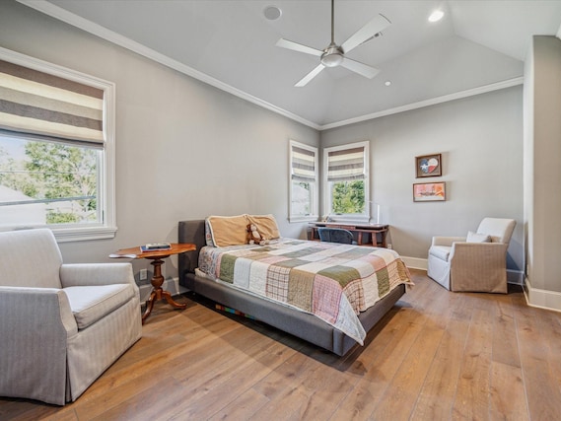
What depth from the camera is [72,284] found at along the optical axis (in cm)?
199

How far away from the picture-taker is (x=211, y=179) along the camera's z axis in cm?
368

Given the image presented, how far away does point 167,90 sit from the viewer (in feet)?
10.3

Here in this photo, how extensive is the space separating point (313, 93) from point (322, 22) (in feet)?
4.74

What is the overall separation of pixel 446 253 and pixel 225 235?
3.09 m

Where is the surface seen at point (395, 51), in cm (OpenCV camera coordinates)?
(176, -245, 397)

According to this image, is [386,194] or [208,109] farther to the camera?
[386,194]

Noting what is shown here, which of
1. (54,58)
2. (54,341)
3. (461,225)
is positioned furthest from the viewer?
(461,225)

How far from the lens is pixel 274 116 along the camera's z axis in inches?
187

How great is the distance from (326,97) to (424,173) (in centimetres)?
230

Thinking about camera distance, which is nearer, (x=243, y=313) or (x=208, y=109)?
(x=243, y=313)

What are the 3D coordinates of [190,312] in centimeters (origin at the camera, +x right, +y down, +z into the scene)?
(-100, 112, 273)

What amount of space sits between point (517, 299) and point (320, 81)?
4.29 metres

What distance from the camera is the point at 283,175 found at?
16.3 ft

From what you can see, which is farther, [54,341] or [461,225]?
[461,225]

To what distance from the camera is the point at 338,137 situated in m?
5.64

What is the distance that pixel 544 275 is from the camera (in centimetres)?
292

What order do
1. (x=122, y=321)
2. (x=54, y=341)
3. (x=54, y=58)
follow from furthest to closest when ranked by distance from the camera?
(x=54, y=58) → (x=122, y=321) → (x=54, y=341)

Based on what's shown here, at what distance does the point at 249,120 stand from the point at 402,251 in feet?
12.1

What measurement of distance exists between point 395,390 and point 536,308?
2.46 meters

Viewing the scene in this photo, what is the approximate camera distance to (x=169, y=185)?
10.4 feet

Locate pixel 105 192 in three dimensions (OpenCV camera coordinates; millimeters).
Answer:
(-1899, -192, 2614)

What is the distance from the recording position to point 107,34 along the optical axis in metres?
2.60
